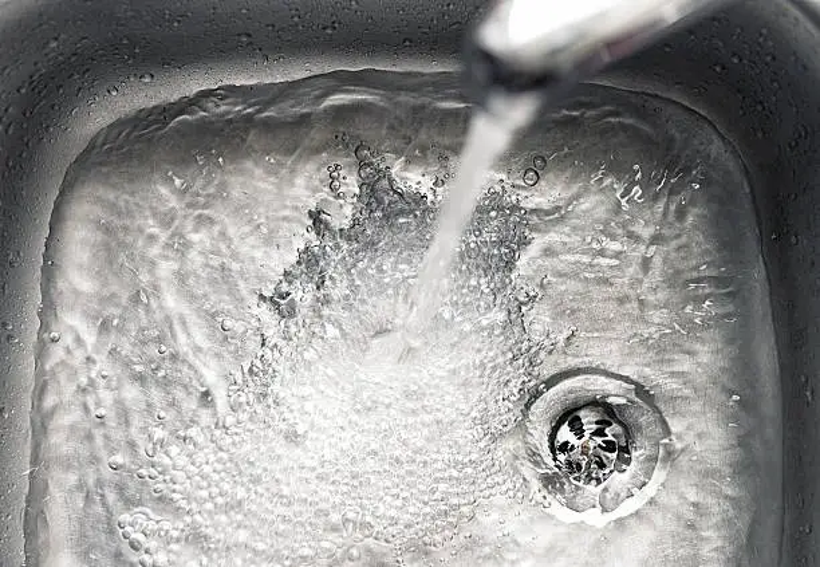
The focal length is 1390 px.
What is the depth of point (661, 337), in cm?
73.9
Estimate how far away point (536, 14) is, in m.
0.52
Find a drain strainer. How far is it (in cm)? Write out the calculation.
Position in the image: (594, 445)
Endpoints: (554, 375), (631, 512)
Span in pixels = √((631 − 554)² + (512 − 375)²) = 157 px
Real span ≈ 8.3 cm
Distance from the camera = focal length × real span ÷ span in pixels = 1390 × 8.3 ÷ 157 = 73.5 cm
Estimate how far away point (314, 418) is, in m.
0.72
